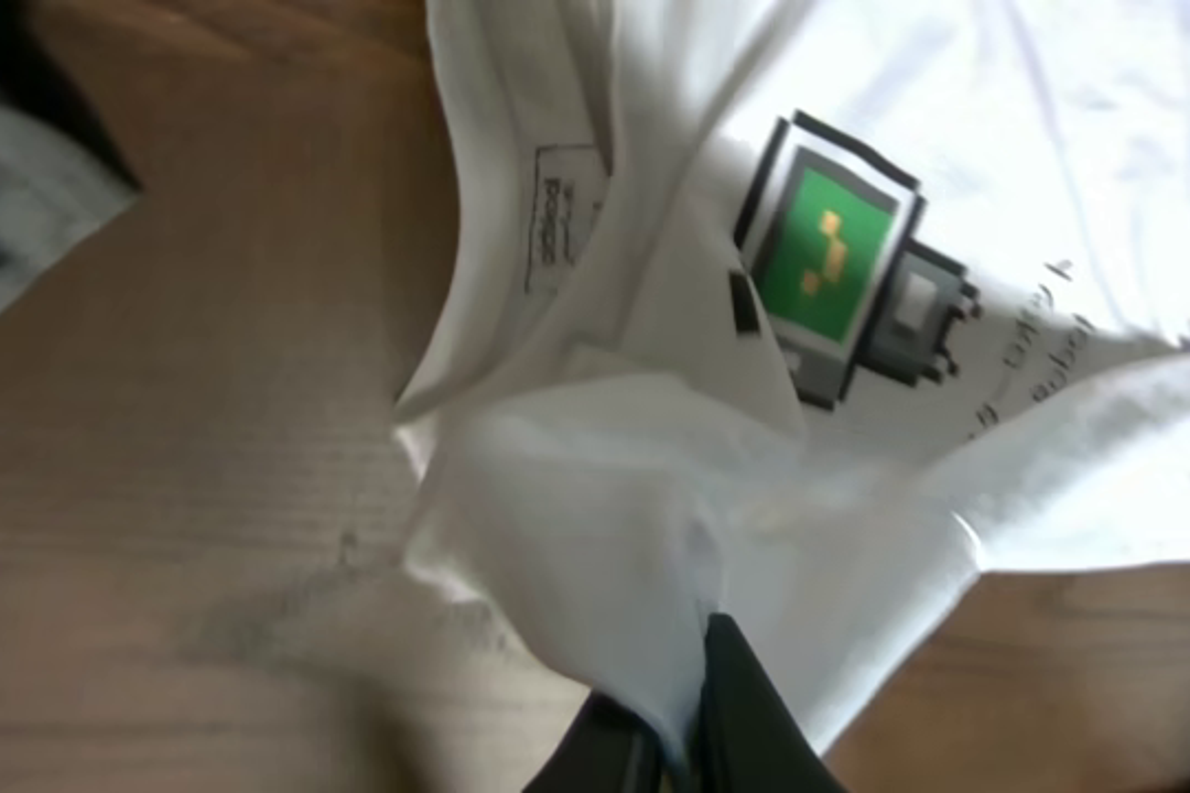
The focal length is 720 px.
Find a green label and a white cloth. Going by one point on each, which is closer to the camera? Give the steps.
Green label: pixel (836, 223), depth ≈ 30.5 cm
White cloth: pixel (1127, 135), depth ≈ 33.7 cm
Compare the depths: 30.5 < 33.7
Closer: green label
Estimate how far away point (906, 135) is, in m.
0.307
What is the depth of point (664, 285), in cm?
29.1
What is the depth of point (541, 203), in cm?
27.4
